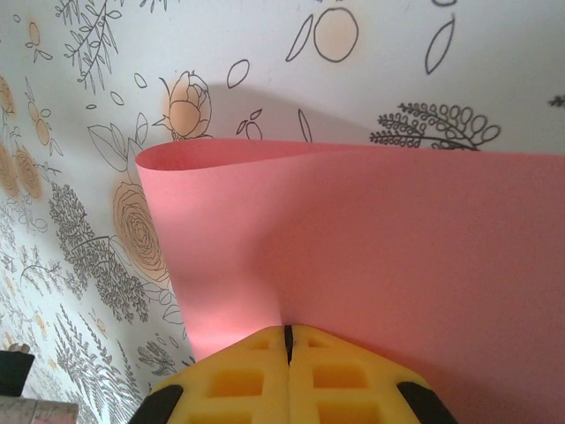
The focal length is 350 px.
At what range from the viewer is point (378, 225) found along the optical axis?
7.1 centimetres

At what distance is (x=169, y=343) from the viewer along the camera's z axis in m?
0.14

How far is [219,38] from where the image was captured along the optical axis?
0.260 ft

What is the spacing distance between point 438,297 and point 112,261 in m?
0.14

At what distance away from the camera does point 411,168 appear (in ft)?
0.20

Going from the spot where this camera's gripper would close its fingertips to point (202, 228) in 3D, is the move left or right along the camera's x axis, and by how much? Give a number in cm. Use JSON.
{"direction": "left", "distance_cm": 2.4}

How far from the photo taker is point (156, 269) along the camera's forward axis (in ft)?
0.42

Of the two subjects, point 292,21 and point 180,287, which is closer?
point 292,21

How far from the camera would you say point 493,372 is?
0.221 feet

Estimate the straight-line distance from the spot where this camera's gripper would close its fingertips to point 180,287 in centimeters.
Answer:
4.1

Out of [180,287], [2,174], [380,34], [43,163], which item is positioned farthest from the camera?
[2,174]

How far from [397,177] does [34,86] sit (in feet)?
0.53

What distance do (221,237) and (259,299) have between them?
20 millimetres

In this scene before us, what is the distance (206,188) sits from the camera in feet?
0.30

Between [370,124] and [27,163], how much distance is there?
0.624 feet

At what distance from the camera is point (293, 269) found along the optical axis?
0.282 feet

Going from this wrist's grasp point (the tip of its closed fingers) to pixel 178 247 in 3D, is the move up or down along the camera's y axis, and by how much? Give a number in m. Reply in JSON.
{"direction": "up", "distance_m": 0.025}

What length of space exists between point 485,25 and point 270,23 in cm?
4.0

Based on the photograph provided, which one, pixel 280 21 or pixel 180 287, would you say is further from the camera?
pixel 180 287

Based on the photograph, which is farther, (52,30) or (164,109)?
(52,30)

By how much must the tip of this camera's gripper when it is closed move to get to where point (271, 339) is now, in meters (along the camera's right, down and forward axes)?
(-0.004, -0.005, -0.012)

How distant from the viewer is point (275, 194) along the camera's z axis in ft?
0.27

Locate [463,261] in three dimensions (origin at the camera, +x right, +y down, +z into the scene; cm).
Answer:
(3.3, 0.9, 6.4)

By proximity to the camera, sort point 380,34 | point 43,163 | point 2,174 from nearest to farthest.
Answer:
point 380,34, point 43,163, point 2,174

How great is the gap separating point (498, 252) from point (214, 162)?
2.56 inches

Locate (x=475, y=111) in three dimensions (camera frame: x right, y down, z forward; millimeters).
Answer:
(30, -16, 53)

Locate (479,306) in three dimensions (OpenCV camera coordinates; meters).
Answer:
(0.037, 0.018, 0.065)
